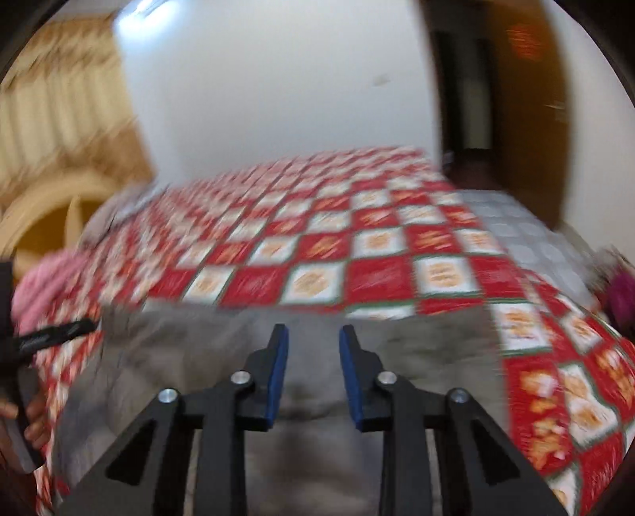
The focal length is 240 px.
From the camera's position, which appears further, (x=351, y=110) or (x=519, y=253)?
(x=351, y=110)

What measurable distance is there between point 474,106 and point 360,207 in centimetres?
382.7

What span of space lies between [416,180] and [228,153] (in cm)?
197.6

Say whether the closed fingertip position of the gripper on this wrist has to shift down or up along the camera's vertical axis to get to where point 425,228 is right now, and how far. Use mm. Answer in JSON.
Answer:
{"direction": "up", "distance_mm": 124}

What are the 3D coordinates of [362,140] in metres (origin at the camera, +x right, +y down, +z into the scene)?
(0.445, -1.127, 1.840)

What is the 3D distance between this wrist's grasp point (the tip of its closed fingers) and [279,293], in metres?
0.255

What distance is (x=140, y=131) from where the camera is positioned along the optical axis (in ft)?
4.764

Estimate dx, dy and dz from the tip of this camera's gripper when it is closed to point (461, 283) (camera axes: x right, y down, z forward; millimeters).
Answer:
(226, -19, 187)

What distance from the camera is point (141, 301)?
0.446m

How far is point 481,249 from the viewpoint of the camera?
369mm

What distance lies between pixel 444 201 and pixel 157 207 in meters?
1.357

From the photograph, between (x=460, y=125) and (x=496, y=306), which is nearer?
(x=496, y=306)

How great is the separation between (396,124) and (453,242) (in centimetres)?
182.5

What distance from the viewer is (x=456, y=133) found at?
8.698 ft

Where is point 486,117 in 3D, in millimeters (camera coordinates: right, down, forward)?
(2740, -2415, 2462)

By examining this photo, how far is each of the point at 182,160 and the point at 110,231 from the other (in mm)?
1429

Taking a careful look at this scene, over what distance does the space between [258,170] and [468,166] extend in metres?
2.857

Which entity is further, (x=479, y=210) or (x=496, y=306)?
(x=479, y=210)

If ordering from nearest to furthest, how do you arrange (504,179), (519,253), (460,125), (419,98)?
1. (519,253)
2. (419,98)
3. (504,179)
4. (460,125)

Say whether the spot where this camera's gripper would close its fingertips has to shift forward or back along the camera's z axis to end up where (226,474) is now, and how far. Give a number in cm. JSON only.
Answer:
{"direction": "back", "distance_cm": 8.8}

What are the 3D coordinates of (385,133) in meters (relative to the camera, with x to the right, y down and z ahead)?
(0.639, -1.178, 1.768)

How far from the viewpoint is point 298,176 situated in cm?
90.6

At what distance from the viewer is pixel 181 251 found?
0.581 m

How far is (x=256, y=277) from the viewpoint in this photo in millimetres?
426

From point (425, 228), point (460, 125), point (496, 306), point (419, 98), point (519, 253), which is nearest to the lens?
point (496, 306)

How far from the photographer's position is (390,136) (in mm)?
1775

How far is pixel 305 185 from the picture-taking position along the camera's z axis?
0.790 m
